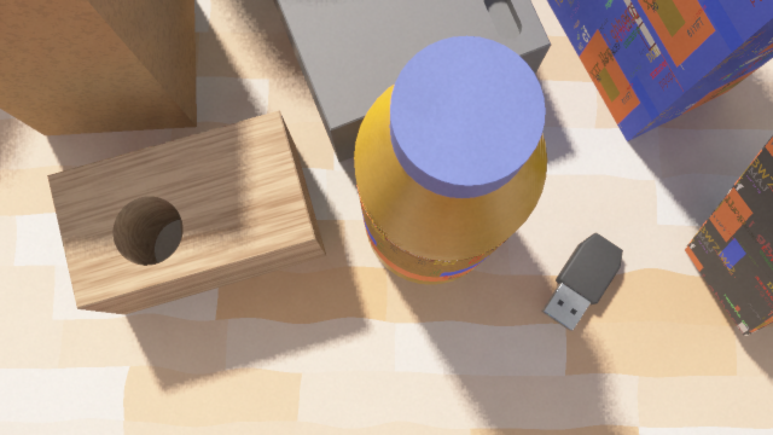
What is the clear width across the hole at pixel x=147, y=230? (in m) 0.021 m
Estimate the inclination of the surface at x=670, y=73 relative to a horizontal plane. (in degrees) 90°
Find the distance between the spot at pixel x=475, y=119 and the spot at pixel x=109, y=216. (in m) 0.134 m
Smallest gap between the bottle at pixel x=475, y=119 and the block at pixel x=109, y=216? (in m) 0.016 m
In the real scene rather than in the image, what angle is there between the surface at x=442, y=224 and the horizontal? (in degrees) 68°
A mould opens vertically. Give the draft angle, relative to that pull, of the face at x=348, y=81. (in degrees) 90°
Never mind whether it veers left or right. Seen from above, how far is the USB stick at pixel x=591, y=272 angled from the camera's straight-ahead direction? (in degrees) 35°
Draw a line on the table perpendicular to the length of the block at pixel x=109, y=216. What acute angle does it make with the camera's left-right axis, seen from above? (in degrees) 74°
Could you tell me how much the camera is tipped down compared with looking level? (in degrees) 81°
